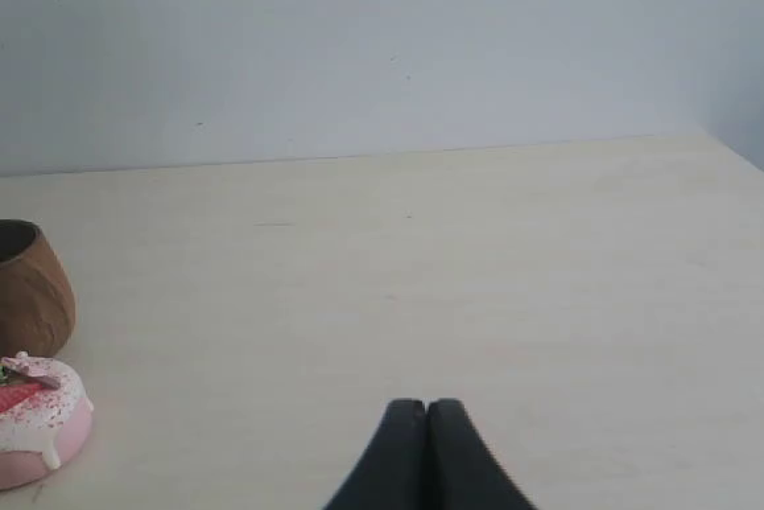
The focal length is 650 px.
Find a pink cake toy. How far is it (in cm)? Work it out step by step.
Location: (45, 404)
Endpoints: (46, 358), (46, 474)
Size in pixels = 474 - 358 = 116 px
Physical size ≈ 5.8 cm
Distance from the camera = focal length * physical size / size in pixels = 650 * 5.8 / 116 = 32.5 cm
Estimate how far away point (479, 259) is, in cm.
50.3
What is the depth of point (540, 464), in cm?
33.5
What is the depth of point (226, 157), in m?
0.666
